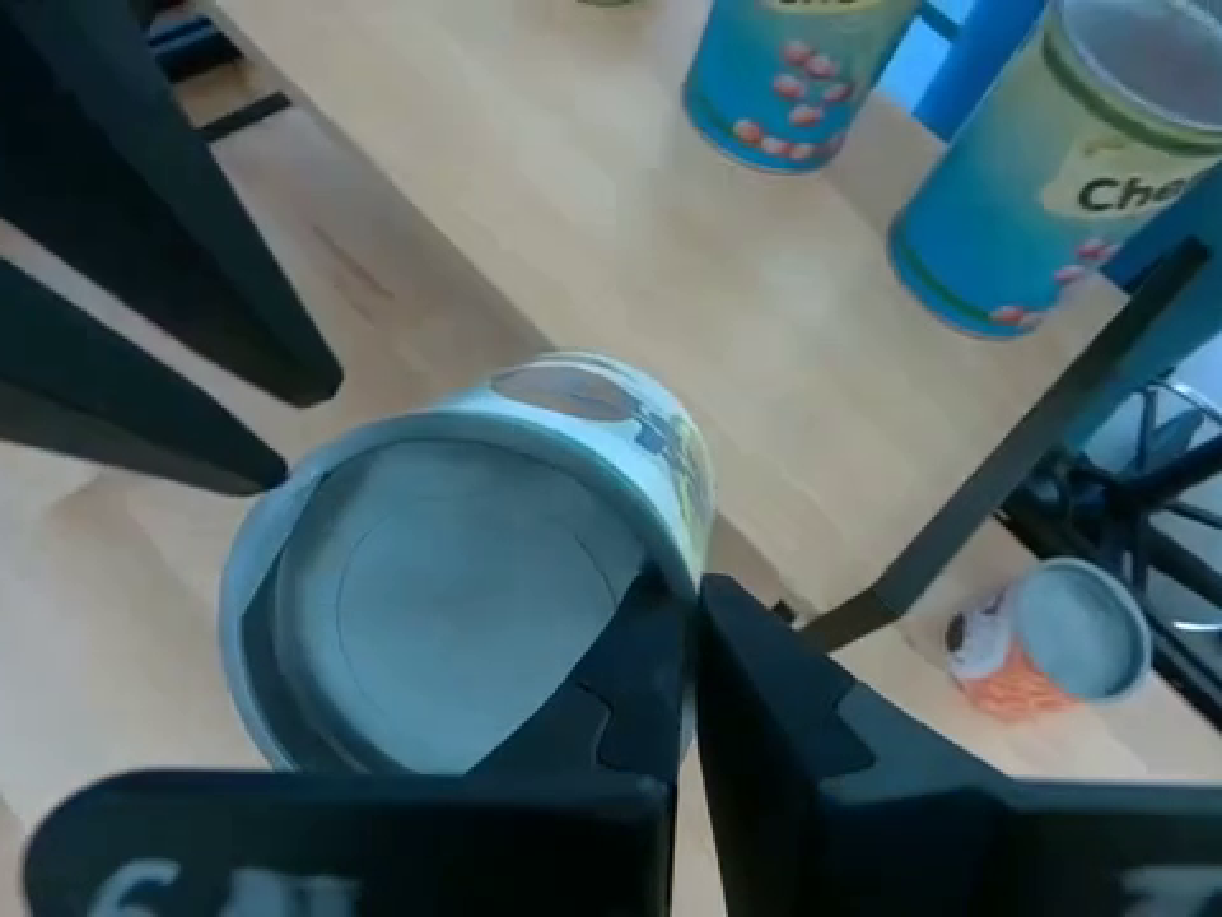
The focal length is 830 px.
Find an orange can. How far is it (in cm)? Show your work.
Position in the image: (1050, 640)
Opposite edges: (970, 698), (1133, 598)
Size in pixels = √((1133 − 970)² + (698 − 598)²) = 191 px
Real size ≈ 8.4 cm
Distance = focal length × real size / size in pixels = 830 × 8.4 / 191 = 36.5 cm
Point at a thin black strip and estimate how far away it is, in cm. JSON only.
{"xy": [235, 115], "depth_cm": 46.3}
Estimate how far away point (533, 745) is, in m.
0.062
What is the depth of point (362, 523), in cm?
11.3
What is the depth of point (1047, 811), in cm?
3.4
